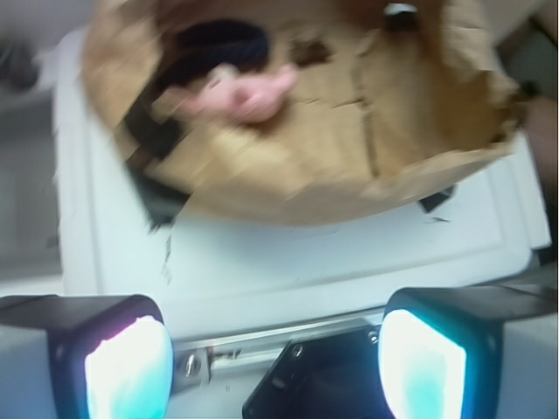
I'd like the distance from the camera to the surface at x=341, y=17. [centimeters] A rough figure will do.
around 27 cm
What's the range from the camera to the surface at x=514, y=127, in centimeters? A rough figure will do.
around 13 cm
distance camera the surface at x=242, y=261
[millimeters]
around 243 mm
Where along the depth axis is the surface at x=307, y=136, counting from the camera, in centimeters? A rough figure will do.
around 26 cm
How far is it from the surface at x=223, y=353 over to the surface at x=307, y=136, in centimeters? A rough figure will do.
around 20 cm
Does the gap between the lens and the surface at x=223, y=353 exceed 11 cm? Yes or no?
yes
